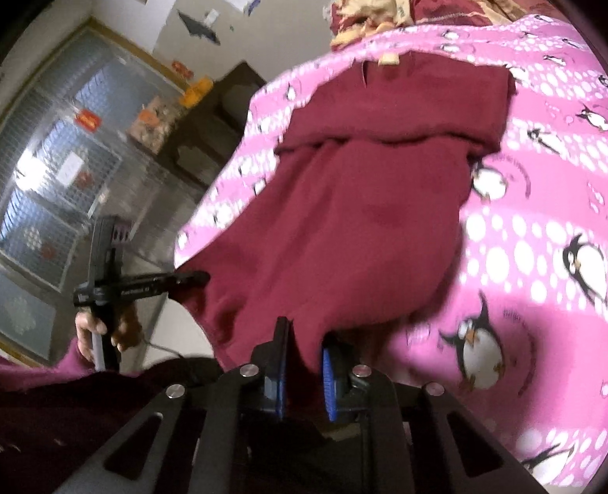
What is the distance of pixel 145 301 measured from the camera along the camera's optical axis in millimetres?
1769

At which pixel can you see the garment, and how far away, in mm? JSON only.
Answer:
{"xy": [363, 210], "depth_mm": 226}

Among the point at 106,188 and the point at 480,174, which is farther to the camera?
the point at 106,188

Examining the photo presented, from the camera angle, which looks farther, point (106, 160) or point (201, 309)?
point (106, 160)

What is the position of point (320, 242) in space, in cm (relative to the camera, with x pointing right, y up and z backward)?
(1.7, 0.5, -24.9)

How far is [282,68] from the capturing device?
1.483 metres

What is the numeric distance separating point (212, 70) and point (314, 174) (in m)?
2.247

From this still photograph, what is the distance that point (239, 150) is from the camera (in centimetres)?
60.5

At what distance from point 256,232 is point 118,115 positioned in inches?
98.05

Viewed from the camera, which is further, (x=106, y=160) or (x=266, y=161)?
(x=106, y=160)

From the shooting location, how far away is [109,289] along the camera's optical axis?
0.623ft

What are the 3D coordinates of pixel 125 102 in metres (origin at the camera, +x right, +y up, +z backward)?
(-1.764, 1.488, -1.561)

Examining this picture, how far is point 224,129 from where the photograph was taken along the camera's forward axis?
230.6 centimetres

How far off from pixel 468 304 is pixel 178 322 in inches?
75.20

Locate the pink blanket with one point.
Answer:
(539, 210)

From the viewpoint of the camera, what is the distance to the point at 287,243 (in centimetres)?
28.1

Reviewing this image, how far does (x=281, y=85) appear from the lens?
524 mm

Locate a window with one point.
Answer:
(50, 167)

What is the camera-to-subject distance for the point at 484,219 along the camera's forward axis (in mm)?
150

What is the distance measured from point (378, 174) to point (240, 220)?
21.7 cm
